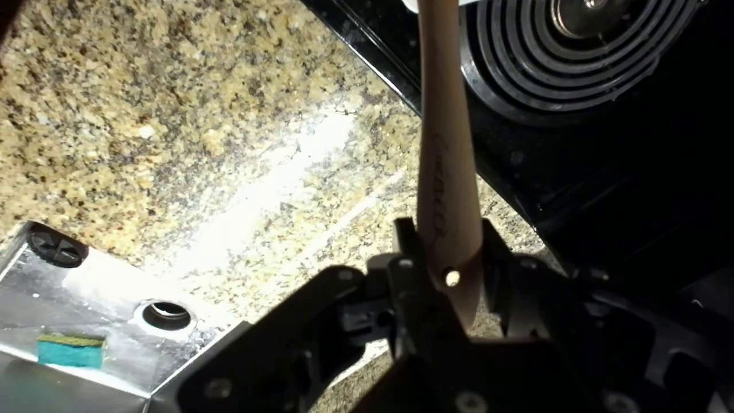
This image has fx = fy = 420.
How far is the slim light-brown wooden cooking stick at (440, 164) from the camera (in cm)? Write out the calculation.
Actual span ≈ 2.0 cm
Opposite edges: (419, 164), (475, 164)
Span in pixels = 475 - 419 = 56 px
Depth = focal length * actual span / span in pixels = 420 * 2.0 / 56 = 15.0 cm
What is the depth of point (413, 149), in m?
0.475
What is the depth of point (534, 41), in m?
0.349
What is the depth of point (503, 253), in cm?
13.8
